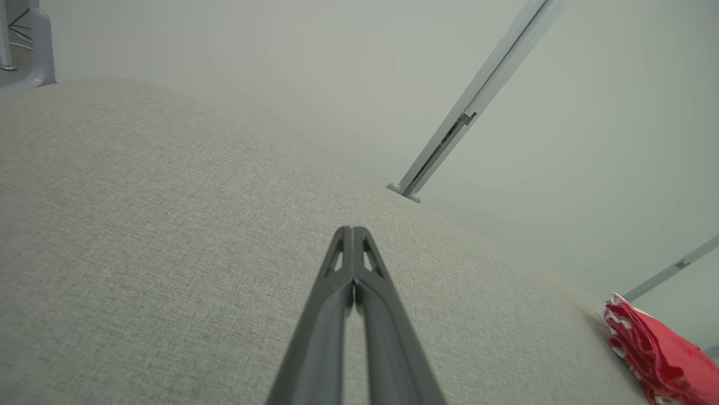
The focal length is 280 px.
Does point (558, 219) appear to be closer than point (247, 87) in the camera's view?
No

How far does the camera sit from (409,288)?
269mm

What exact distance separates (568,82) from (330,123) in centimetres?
58.6

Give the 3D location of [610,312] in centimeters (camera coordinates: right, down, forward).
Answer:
(39.2, 15.5, 40.8)

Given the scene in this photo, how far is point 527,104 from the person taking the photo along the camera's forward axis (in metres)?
0.67

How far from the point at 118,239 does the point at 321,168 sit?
0.25 metres

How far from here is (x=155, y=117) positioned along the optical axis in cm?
29.7

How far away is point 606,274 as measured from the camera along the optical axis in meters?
0.96

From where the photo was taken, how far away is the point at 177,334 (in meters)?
0.15

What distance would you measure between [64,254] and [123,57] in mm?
756

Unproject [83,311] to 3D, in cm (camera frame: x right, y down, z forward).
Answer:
(-14.5, 5.2, 13.8)

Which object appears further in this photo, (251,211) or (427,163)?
(427,163)

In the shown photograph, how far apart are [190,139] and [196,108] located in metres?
0.10

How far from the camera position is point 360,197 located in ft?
1.21

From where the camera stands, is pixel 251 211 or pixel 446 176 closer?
pixel 251 211

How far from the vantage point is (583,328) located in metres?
0.40

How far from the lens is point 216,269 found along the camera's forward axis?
0.19m

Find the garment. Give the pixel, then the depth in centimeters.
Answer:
[658,354], 33.0 centimeters
